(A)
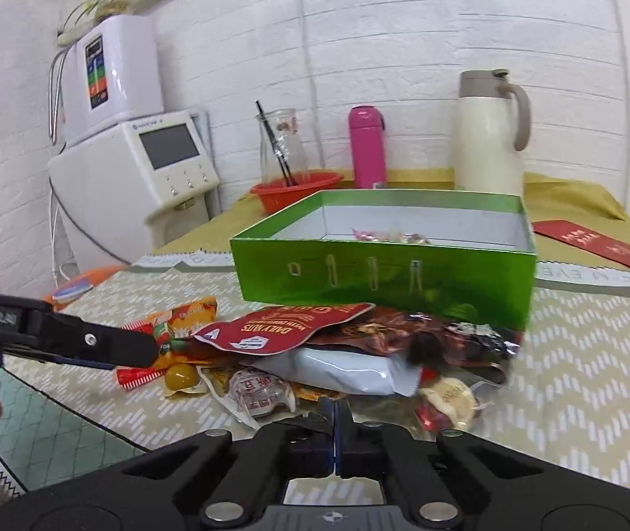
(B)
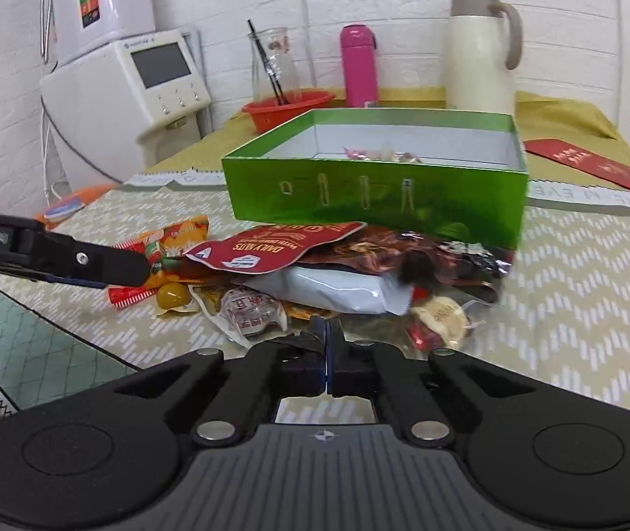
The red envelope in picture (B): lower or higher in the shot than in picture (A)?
Higher.
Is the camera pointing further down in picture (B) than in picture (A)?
Yes.
